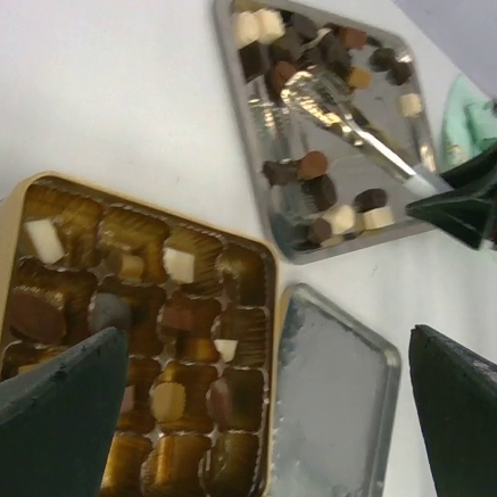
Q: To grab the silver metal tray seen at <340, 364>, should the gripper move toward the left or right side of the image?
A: Right.
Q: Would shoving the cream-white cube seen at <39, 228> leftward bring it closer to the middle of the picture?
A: No.
